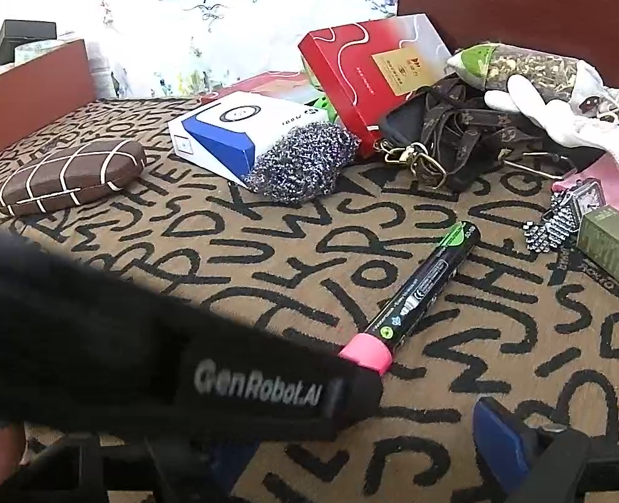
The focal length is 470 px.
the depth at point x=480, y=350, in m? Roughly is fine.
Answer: 0.18
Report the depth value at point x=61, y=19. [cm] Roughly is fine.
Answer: 65
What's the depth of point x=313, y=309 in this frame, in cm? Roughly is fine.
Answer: 22
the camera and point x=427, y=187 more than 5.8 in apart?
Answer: Yes
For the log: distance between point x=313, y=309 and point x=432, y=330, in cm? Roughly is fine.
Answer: 6
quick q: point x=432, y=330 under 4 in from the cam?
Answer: No
